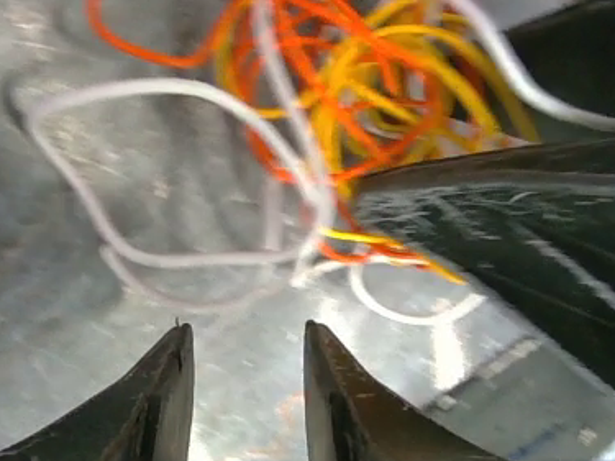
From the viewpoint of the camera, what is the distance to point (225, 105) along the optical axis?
0.496 feet

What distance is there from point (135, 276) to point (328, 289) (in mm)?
65

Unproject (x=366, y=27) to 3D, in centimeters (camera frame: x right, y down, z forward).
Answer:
(1.4, -5.0, 16.3)

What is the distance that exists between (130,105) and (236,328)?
70 mm

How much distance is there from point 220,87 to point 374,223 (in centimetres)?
5.1

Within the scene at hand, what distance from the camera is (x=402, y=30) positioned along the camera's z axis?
0.557 ft

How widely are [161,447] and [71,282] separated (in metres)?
0.06

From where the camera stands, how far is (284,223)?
18.2 centimetres

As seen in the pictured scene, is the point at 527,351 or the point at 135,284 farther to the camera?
the point at 527,351

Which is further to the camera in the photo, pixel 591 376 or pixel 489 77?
pixel 489 77

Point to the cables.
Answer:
(328, 46)

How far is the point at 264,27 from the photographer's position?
5.93 inches

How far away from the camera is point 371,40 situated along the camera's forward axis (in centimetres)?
16.3

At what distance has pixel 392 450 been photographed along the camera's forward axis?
0.261 feet

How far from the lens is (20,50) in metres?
0.13

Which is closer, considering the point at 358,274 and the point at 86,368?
the point at 86,368

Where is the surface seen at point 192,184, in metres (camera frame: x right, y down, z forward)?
(-0.029, -0.011, 0.161)

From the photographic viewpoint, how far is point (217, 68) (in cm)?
15.6
